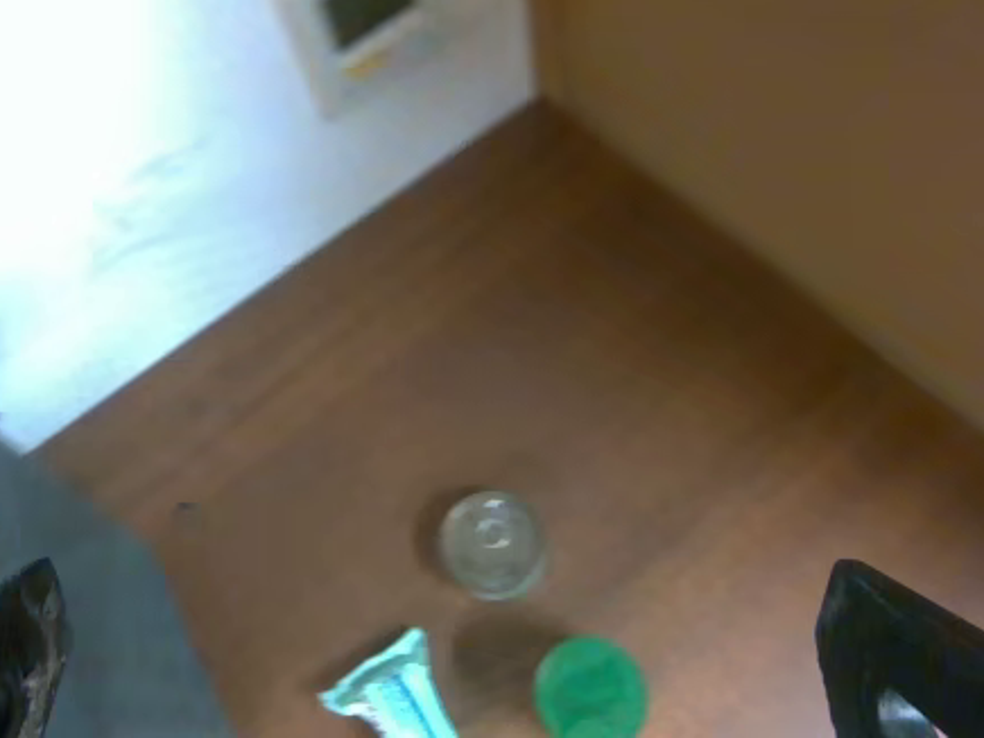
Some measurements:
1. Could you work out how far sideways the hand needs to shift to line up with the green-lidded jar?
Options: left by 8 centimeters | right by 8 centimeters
right by 8 centimeters
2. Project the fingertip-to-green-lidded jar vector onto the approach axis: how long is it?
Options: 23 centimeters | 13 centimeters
23 centimeters
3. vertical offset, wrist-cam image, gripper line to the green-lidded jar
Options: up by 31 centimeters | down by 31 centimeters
down by 31 centimeters
